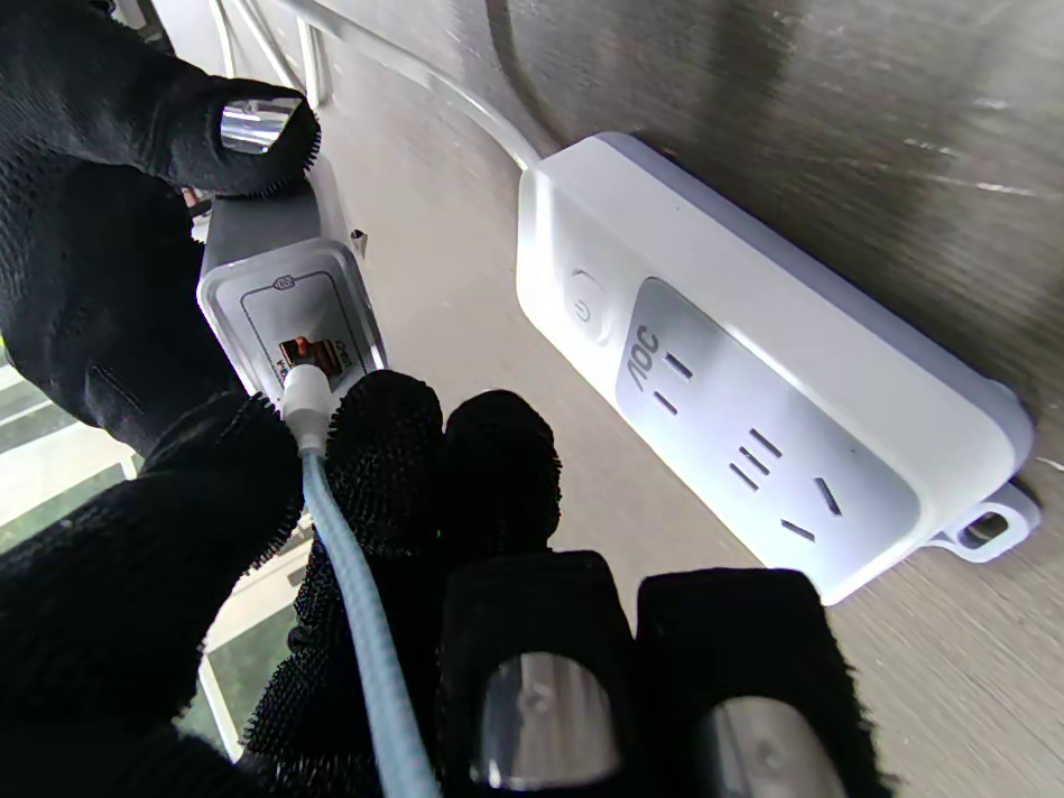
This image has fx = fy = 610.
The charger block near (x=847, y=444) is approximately 50 millimeters in width.
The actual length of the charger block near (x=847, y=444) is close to 118 millimeters.
